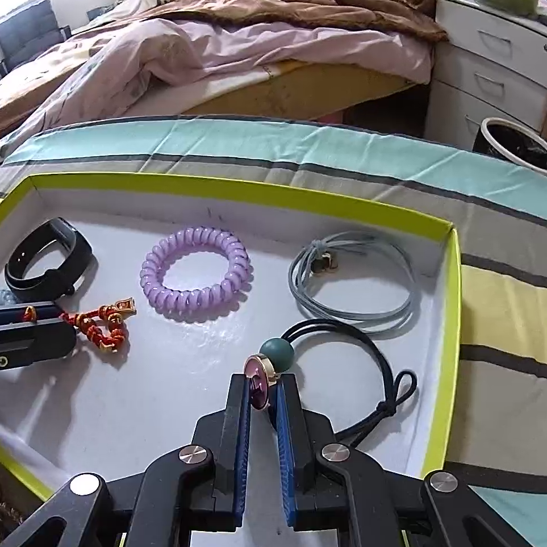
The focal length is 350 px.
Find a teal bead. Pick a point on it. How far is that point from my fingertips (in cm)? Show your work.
Where the fingertips would meet: pixel (262, 394), depth ≈ 12.9 cm
Teal bead: pixel (278, 353), depth ≈ 13.0 cm
Ahead = object depth - fingertip depth = 13.0 - 12.9 = 0.1 cm
Right of the fingertips ≈ 0.6 cm
Down from the fingertips ≈ -1.6 cm
Total distance = √(ahead² + right² + down²) = √(0.1² + 0.6² + (-1.6)²) = 1.7 cm
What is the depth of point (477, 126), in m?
0.810
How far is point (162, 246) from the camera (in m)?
0.176
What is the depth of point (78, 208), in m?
0.215
